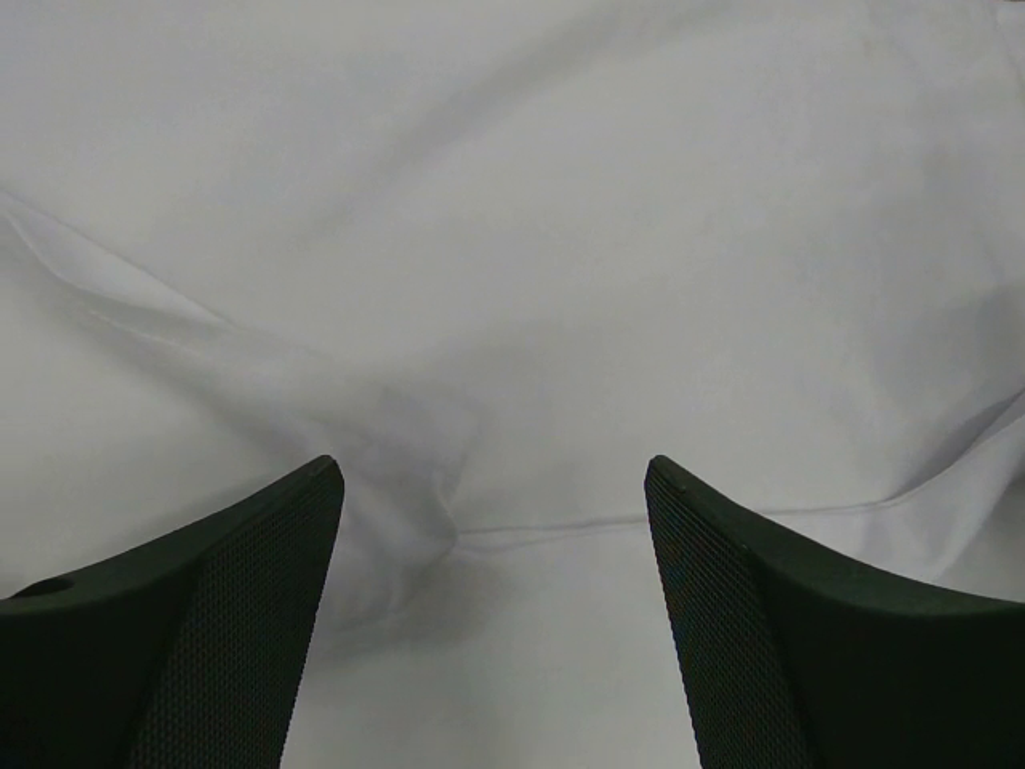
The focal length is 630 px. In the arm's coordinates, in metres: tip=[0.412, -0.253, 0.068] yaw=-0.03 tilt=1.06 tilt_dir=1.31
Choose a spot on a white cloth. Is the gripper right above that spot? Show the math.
White cloth: at (585, 239)
Going straight down, the gripper lands at: (439, 473)
Offset right in the picture: about 0.049 m
Offset up in the picture: about 0.080 m
Picture right, in the arm's axes = (cos(yaw), sin(yaw)) = (cos(-0.03), sin(-0.03)) = (1.000, -0.030)
Picture up, in the arm's axes = (-sin(yaw), cos(yaw)) = (0.030, 1.000)
Move = offset right * picture right + offset up * picture up = 0.049 * (1.000, -0.030) + 0.080 * (0.030, 1.000) = (0.051, 0.079) m
Goal = tip + move = (0.412, -0.253) + (0.051, 0.079) = (0.463, -0.174) m
Distance to move = sqrt(0.051^2 + 0.079^2) = 0.094 m
Lined up (within 0.02 m)? 0.094 >= 0.02, so no
